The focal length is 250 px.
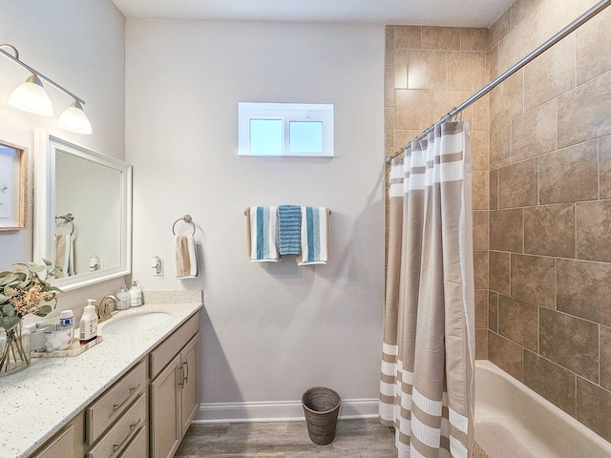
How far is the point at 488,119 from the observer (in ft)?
5.90

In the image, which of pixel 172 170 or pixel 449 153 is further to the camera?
pixel 172 170

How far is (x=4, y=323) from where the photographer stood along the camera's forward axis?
2.76 ft

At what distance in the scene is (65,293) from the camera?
1267 millimetres

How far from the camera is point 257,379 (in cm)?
176

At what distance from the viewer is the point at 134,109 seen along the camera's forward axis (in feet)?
5.61

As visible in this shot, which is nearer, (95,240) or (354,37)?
(95,240)

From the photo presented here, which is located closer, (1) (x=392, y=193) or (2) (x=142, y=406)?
(2) (x=142, y=406)

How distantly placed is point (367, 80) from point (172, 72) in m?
1.33

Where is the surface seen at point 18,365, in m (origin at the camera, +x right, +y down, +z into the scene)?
(-1.06, 0.51, 0.94)

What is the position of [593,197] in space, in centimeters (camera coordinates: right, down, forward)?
(135, -15, 118)

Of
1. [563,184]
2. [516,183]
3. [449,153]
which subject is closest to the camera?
[449,153]

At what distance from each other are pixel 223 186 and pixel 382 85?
51.5 inches

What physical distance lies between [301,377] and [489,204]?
180cm

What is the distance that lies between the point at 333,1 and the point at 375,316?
81.1 inches

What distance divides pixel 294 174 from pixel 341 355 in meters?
1.31

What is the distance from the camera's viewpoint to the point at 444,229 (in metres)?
1.07

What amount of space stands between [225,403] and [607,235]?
2.32 m

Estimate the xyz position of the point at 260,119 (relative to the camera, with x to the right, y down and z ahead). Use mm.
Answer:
(-323, -779, 1804)

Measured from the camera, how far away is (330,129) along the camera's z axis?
5.87 feet

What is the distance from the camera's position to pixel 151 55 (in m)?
1.71

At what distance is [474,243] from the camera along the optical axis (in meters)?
1.82

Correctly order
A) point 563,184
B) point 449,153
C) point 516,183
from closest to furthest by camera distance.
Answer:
point 449,153, point 563,184, point 516,183
